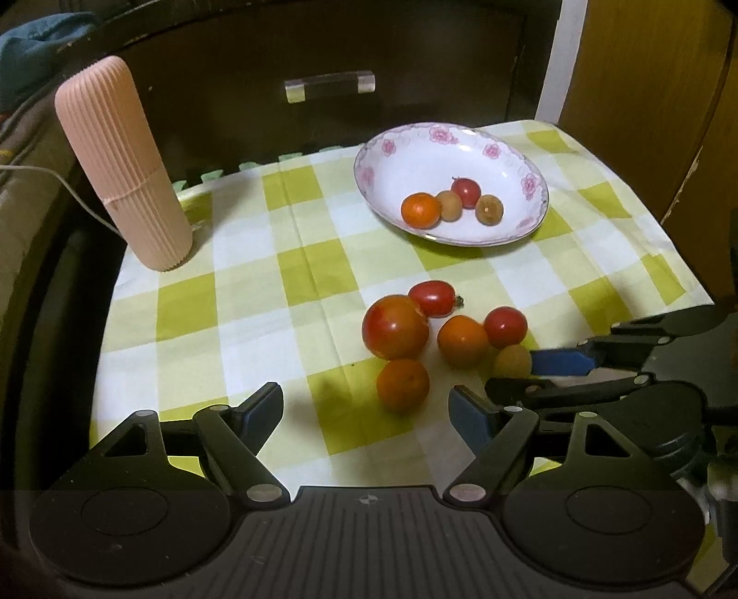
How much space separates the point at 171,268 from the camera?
0.271m

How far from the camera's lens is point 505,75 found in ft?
1.046

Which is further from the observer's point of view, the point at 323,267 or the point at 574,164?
the point at 574,164

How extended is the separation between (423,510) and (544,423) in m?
0.057

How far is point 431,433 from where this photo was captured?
20.5cm

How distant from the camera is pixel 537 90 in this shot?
33.6cm

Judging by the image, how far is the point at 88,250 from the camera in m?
0.277

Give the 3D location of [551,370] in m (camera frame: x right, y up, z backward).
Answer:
(0.120, -0.038, -0.201)

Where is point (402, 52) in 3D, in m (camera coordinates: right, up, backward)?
(0.035, 0.269, -0.282)

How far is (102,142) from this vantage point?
0.151m

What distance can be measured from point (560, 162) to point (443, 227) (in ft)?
0.685

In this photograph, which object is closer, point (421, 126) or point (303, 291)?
point (303, 291)

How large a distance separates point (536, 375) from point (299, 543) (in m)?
0.212

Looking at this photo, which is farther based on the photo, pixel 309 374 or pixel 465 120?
pixel 465 120

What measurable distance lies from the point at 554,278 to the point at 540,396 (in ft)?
0.511

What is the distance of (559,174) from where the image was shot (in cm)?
33.8

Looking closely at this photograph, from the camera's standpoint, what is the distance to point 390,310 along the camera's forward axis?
0.209 meters

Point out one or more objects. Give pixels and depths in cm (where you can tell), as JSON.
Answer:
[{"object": "clear handle", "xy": [330, 85]}, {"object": "tall pink ribbed cylinder", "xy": [125, 166], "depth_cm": 17.6}, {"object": "wooden panel", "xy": [646, 92]}]
